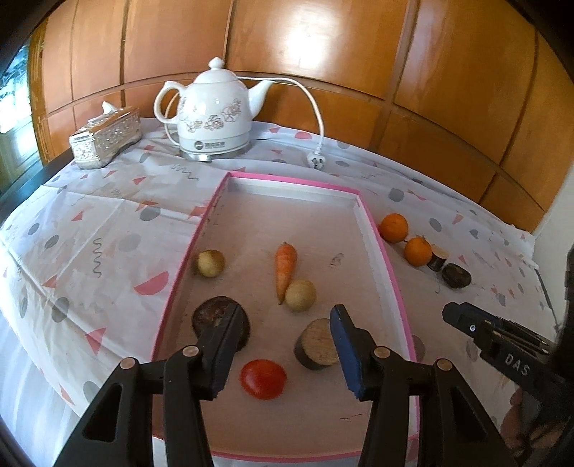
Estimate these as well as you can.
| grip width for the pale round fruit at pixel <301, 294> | 2.6 centimeters |
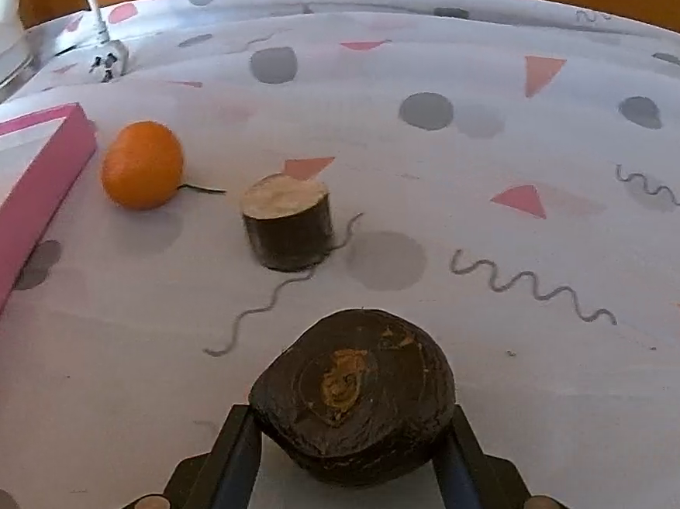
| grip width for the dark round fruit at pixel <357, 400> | 4.4 centimeters |
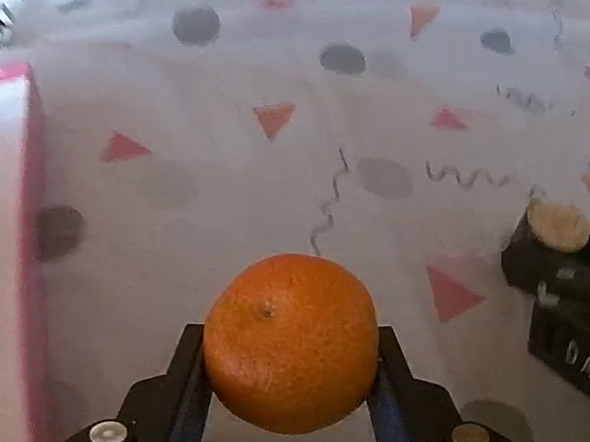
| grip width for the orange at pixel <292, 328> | 3.8 centimeters |
